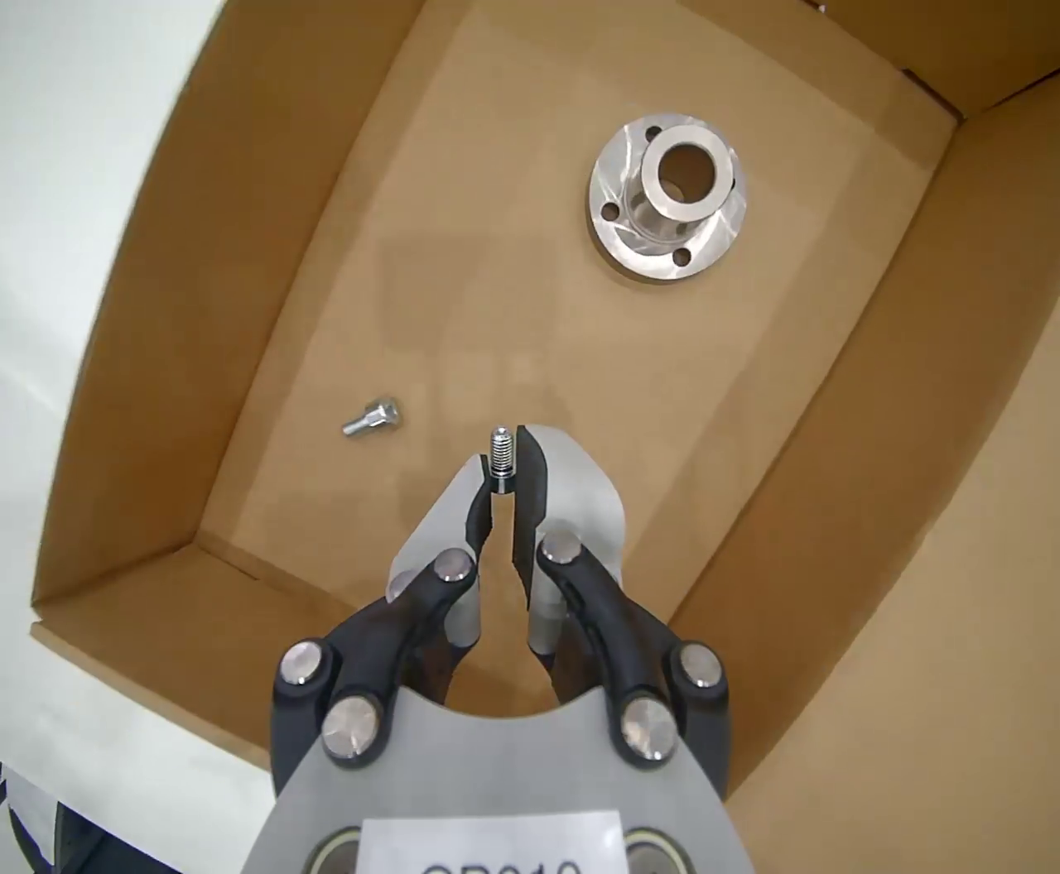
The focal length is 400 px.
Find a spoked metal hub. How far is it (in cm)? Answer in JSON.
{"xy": [667, 201], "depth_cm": 12.1}
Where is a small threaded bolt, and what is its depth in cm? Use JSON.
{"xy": [502, 441], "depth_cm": 11.8}
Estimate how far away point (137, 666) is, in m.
0.119
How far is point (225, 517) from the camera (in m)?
0.162
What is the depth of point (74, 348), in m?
0.158
